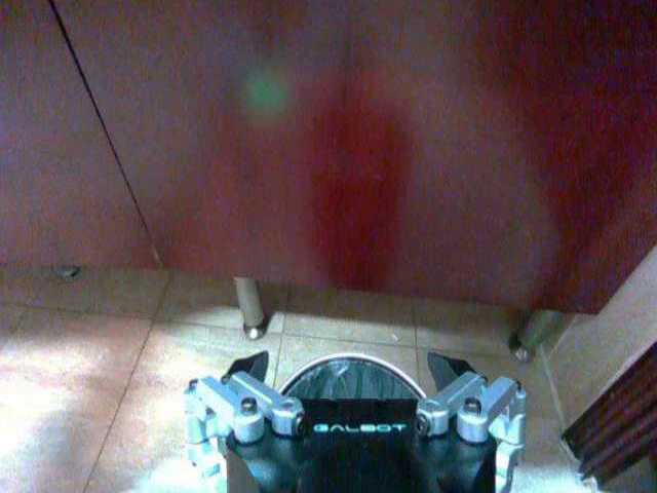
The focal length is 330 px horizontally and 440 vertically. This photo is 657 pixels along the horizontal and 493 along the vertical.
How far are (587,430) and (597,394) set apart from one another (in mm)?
49

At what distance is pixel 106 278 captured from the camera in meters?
0.824

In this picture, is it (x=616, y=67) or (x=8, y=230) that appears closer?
(x=616, y=67)

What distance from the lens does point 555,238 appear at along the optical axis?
458 mm

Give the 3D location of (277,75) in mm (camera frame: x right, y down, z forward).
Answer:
(-59, -146, 365)

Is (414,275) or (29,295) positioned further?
(29,295)

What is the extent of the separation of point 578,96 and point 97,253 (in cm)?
71.1

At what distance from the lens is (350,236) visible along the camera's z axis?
49.2 centimetres

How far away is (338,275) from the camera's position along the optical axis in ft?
1.796

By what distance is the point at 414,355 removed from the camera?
71.6cm

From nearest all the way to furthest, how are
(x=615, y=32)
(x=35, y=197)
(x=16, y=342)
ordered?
(x=615, y=32) → (x=35, y=197) → (x=16, y=342)

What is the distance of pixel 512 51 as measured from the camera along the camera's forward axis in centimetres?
32.8

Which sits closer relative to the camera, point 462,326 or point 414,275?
point 414,275

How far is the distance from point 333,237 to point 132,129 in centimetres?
28.5

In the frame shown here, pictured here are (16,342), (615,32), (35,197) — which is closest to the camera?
(615,32)

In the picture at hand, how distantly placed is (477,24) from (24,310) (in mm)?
1008

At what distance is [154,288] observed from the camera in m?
0.809

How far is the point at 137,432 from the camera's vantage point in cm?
63.2

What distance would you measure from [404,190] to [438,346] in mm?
387

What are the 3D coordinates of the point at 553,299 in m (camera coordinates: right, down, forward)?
(0.355, 0.055, 0.528)

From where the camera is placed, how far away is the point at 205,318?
2.509ft

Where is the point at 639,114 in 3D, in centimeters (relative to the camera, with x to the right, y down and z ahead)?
(32.6, -11.0, 35.1)

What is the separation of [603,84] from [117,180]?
1.967 feet
